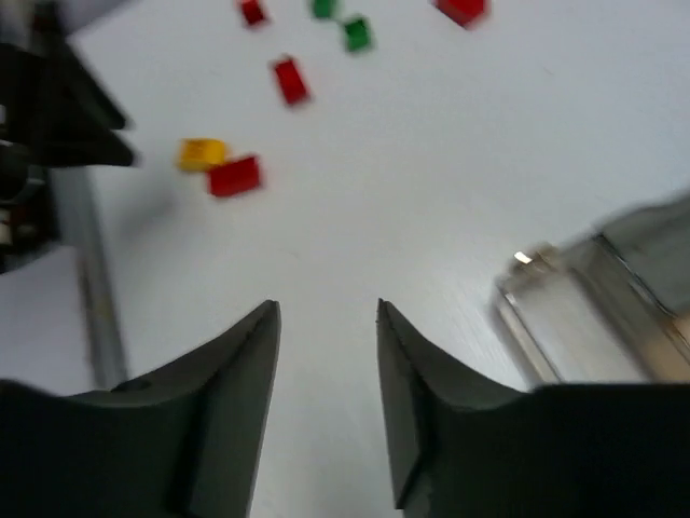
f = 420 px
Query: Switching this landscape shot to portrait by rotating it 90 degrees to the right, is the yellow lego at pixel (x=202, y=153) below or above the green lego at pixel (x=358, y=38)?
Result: above
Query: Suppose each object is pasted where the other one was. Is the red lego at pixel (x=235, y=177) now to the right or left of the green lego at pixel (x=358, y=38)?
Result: right
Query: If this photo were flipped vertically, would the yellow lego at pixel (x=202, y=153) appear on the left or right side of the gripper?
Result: left
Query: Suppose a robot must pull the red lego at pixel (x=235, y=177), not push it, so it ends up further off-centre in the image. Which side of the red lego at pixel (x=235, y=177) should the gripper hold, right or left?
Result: left
